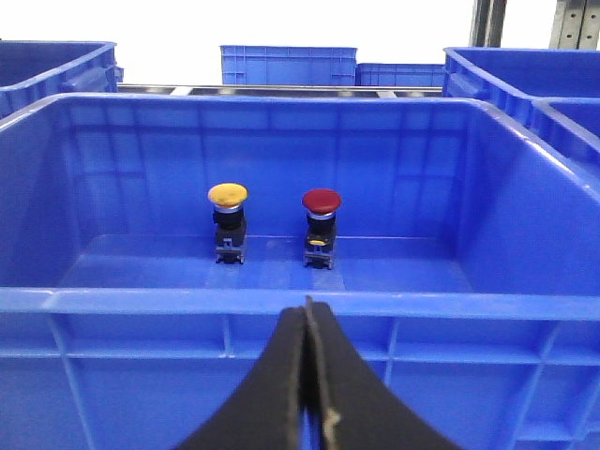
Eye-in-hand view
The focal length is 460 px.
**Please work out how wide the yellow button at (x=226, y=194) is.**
3.8 cm.

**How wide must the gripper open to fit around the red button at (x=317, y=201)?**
3.6 cm.

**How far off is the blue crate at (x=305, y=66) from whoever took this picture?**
142.0 cm.

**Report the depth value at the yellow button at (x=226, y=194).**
45.1 cm.

